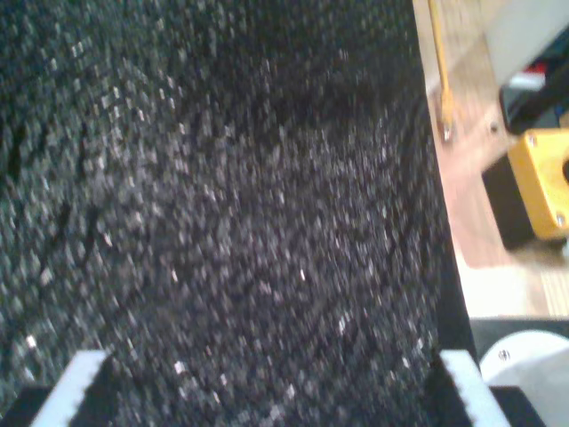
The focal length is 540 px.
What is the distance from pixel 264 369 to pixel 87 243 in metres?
0.10

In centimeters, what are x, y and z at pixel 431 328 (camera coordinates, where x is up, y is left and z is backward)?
(-5.6, -7.3, -27.4)

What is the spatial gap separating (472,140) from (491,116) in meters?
0.03

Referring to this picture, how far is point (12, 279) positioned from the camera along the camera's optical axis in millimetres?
237

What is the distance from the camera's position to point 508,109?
45.6 centimetres

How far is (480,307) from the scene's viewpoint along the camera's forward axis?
385 mm

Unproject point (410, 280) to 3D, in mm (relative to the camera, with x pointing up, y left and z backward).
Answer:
(-33, -65, -282)

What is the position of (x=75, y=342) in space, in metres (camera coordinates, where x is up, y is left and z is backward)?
(-0.053, 0.089, -0.232)

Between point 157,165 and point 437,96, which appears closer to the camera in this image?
point 157,165

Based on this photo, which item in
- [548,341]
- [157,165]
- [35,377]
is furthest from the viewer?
[548,341]

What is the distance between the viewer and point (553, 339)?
14.81 inches

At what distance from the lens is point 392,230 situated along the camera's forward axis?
0.29m

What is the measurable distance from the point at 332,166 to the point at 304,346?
10.2cm

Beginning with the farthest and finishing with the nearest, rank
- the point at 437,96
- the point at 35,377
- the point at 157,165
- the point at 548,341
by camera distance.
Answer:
the point at 437,96
the point at 548,341
the point at 157,165
the point at 35,377

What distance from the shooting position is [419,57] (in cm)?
35.0

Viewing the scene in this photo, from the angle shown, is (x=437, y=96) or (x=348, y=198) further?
(x=437, y=96)

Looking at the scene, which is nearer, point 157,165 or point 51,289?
point 51,289

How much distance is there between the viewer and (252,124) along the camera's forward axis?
298 mm

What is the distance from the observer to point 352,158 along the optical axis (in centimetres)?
30.6

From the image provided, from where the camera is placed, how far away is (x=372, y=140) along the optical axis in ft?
1.04

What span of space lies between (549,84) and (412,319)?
0.872 feet

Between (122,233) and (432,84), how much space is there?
0.31 metres

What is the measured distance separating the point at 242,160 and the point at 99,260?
0.09 meters
